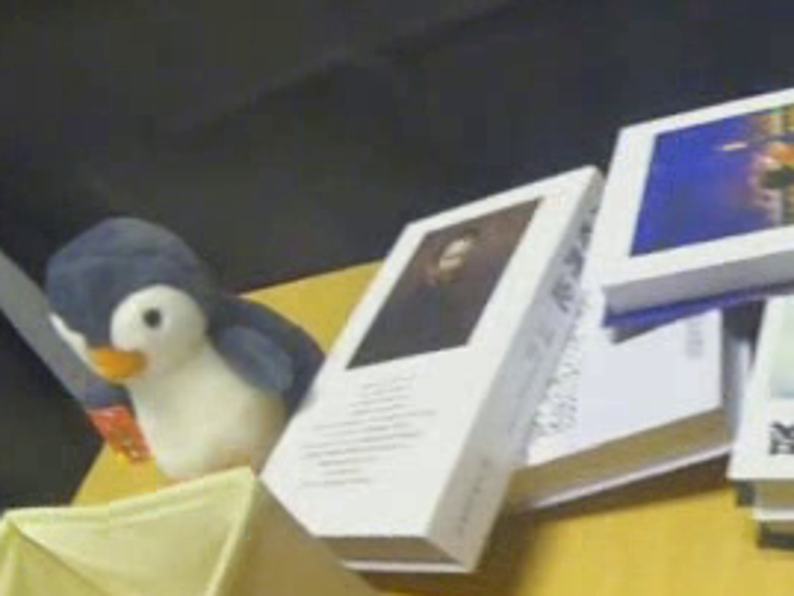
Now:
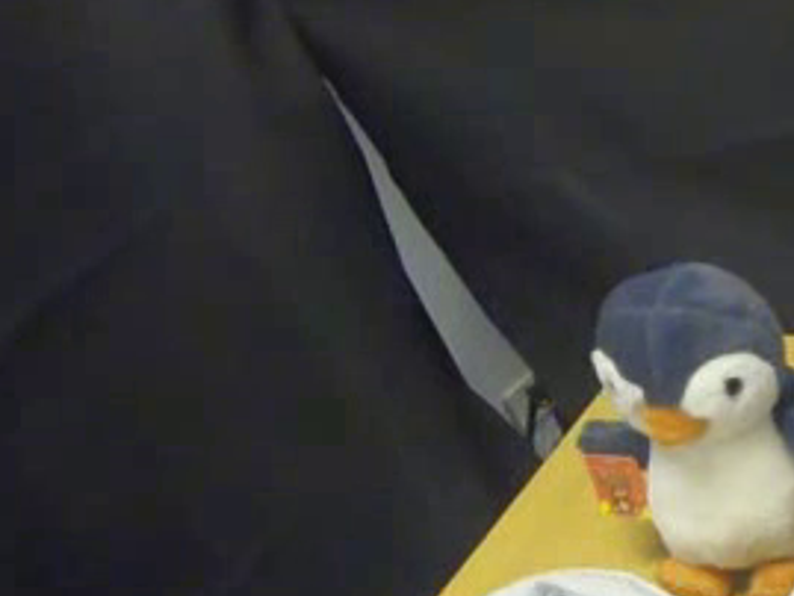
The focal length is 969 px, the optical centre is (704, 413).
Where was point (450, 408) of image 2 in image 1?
[51, 411]
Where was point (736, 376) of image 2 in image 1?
[152, 307]
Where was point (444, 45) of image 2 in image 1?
out of view
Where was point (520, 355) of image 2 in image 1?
hidden
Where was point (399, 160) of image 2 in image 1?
out of view
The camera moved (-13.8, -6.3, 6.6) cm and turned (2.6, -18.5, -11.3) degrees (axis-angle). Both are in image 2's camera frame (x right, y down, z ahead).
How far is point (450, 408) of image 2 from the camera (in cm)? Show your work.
Match in image 1: (51, 411)
Lens distortion: too large to triangulate
Depth ≈ 111.3 cm
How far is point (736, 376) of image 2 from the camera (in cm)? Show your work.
Match in image 1: (152, 307)
Lens distortion: too large to triangulate
Depth ≈ 47.1 cm
